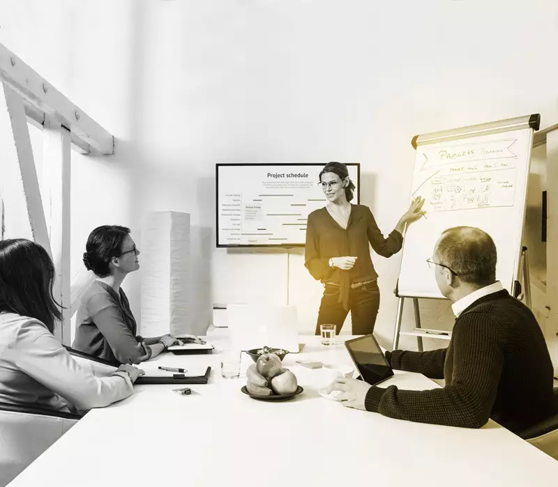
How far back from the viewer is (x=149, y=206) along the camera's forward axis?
4.00m

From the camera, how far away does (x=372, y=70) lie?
4.02 metres

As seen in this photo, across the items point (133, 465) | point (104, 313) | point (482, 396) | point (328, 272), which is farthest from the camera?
point (328, 272)

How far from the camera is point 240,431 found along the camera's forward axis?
1.36 meters

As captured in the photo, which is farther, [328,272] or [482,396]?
[328,272]

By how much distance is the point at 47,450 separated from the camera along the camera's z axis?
1212 mm

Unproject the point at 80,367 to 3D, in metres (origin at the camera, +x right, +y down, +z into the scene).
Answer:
(-0.59, 0.37, 1.54)

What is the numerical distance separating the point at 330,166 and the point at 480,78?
135 centimetres

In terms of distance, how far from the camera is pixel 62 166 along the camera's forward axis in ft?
10.4

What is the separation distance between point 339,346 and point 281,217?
156cm

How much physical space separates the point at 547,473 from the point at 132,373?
1318 mm

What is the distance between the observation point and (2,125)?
2328 millimetres

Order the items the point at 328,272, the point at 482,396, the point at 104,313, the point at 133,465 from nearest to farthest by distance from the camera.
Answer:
1. the point at 133,465
2. the point at 482,396
3. the point at 104,313
4. the point at 328,272

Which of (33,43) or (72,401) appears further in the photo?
(33,43)

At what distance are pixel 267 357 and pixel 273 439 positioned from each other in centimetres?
47

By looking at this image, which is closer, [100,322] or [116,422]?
[116,422]

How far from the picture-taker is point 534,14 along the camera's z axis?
12.9ft

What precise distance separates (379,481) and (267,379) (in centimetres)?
63

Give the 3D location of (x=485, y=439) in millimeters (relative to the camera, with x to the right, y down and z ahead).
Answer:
(533, 507, 1331)

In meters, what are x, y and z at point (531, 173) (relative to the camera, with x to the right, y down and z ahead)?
(1.89, -0.52, 3.85)

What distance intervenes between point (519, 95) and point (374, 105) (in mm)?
1101

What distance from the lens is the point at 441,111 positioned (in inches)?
157

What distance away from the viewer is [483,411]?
1.40 metres
